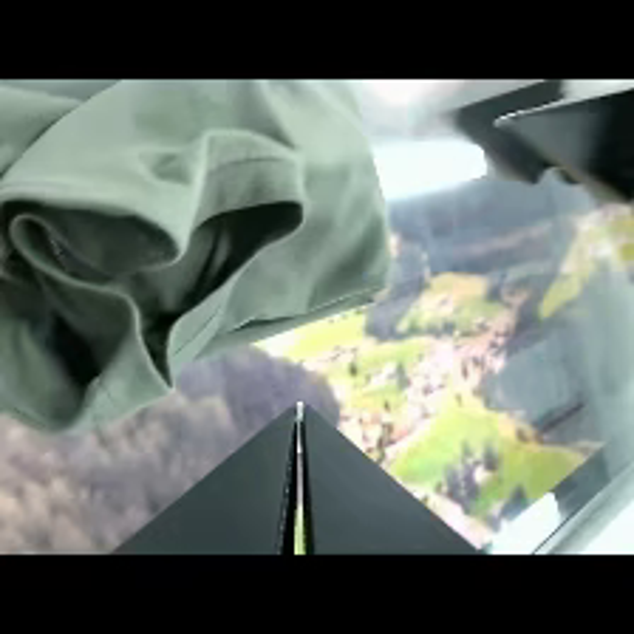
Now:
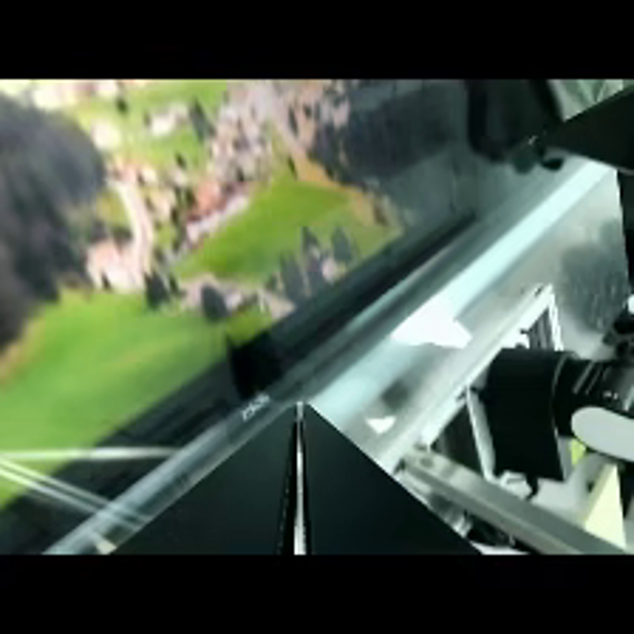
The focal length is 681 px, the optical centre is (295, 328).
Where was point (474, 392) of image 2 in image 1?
out of view
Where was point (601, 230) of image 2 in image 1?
out of view
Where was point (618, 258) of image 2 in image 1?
out of view
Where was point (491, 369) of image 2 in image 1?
out of view
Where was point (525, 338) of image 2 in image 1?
out of view
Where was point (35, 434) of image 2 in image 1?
out of view
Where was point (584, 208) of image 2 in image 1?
out of view
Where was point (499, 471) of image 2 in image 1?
out of view
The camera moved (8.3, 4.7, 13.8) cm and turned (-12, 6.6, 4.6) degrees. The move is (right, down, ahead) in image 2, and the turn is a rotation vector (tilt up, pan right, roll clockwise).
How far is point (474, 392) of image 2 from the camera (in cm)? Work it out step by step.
Match in image 1: out of view, so can't triangulate
Depth ≈ 71.4 cm
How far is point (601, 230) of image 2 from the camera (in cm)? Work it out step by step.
Match in image 1: out of view, so can't triangulate
Depth ≈ 103.0 cm
